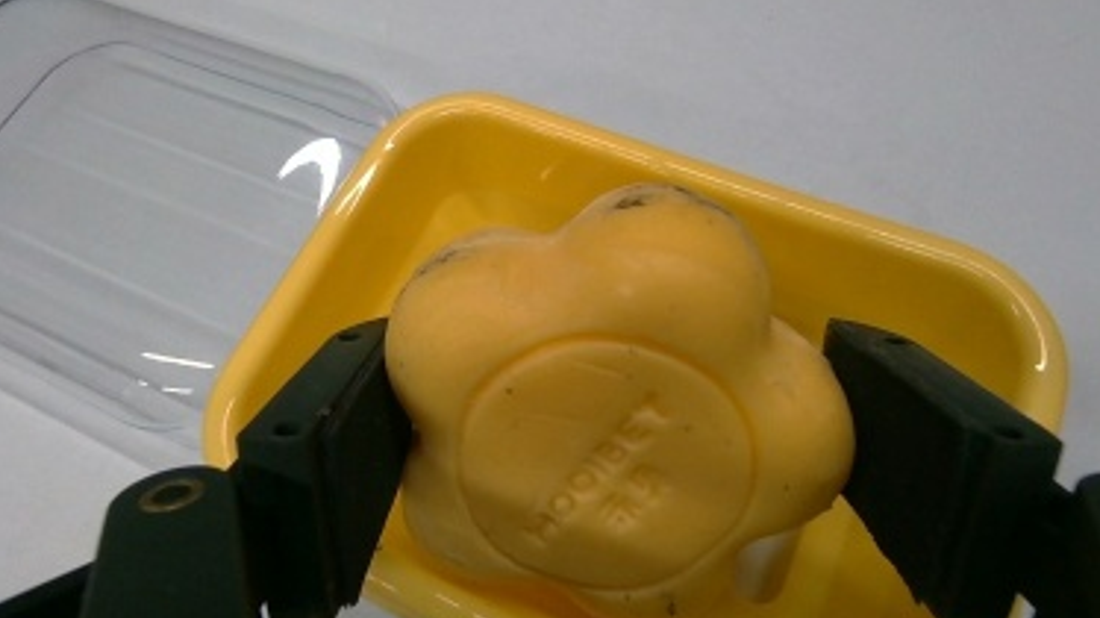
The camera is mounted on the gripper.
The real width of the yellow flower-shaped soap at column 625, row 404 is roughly 0.056 meters.
